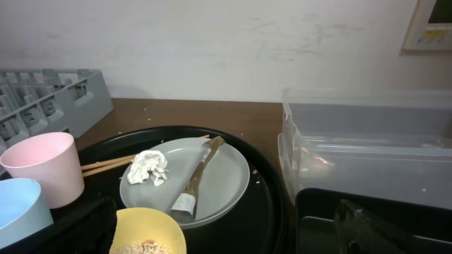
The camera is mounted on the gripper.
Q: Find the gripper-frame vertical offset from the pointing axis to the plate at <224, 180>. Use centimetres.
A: The up/down offset of the plate at <224, 180> from the tool axis, in the tool frame, is 14.9 centimetres down.
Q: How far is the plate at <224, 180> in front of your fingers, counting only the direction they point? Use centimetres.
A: 21.1 centimetres forward.
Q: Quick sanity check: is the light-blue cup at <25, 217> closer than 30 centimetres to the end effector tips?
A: yes
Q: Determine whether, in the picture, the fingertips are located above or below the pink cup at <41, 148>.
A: The fingertips appear below the pink cup at <41, 148> in the picture.
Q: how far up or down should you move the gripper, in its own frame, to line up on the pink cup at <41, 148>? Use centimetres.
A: For the arm to point straight at the pink cup at <41, 148>, its up/down shift in gripper coordinates is 8.8 centimetres down.
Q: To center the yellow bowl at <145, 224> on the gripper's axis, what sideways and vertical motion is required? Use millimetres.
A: It's 87 millimetres to the left and 131 millimetres down in the gripper's frame.
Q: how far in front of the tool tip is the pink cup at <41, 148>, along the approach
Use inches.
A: The pink cup at <41, 148> is 7.9 inches ahead.
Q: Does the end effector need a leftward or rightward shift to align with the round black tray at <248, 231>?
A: The round black tray at <248, 231>? right.
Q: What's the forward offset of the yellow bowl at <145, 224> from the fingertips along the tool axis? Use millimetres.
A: Looks like 110 millimetres.
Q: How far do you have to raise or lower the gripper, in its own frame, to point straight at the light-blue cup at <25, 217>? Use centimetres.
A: It's 8.8 centimetres down in the gripper's frame.
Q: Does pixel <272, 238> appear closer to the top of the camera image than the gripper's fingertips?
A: No.
